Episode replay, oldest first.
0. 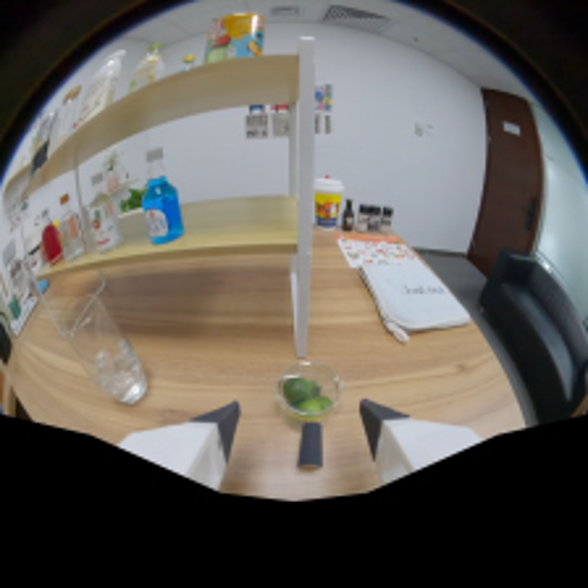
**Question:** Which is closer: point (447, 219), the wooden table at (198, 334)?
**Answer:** the wooden table at (198, 334)

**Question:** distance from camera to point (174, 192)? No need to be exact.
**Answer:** approx. 0.19 m

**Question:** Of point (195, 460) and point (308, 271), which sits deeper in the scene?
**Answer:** point (308, 271)

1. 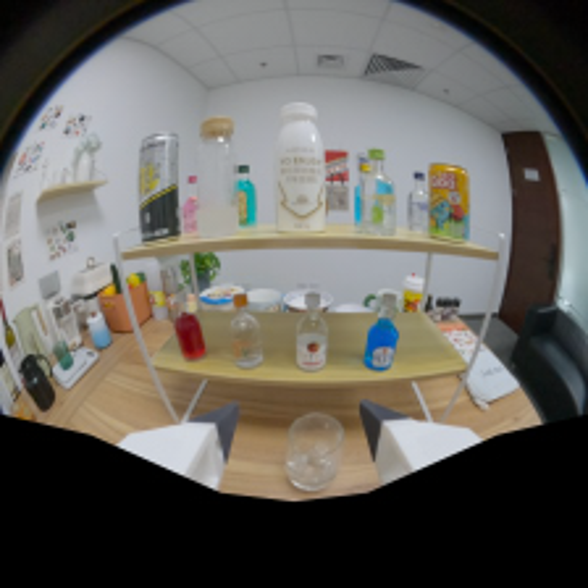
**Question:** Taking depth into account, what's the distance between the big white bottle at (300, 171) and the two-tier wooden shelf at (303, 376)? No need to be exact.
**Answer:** approx. 0.23 m

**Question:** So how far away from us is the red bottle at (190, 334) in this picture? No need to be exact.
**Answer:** approx. 0.29 m

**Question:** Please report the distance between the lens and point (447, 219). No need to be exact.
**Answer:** approx. 0.20 m

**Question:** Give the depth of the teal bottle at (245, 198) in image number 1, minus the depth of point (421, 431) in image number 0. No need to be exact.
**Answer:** 0.24 m

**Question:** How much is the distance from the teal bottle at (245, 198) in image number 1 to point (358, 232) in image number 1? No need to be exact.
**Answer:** approx. 0.18 m

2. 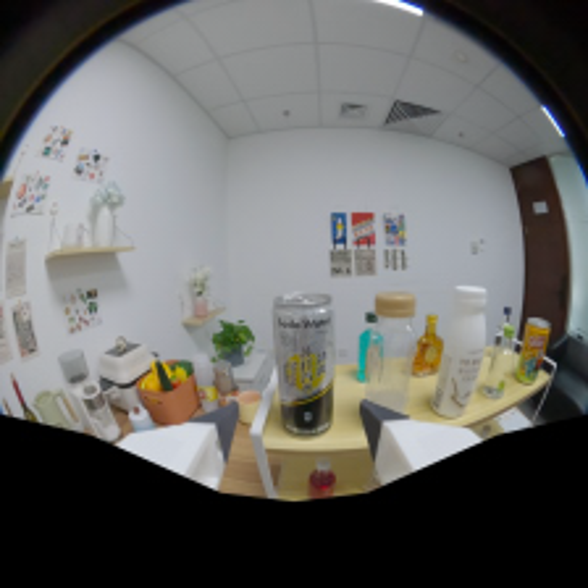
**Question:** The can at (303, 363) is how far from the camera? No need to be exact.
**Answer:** approx. 0.19 m

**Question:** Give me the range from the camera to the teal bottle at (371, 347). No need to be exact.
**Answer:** approx. 0.20 m

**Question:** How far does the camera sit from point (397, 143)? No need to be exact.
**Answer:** approx. 1.71 m

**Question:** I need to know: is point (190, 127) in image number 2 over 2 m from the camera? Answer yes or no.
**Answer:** no

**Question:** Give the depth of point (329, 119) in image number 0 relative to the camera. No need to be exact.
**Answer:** approx. 1.46 m

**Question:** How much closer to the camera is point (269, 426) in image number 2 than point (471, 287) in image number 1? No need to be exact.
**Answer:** 1.81 m

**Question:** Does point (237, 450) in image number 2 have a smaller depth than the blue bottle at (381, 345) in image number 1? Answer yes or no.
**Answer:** no

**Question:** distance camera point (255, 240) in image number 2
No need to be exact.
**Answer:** approx. 2.00 m

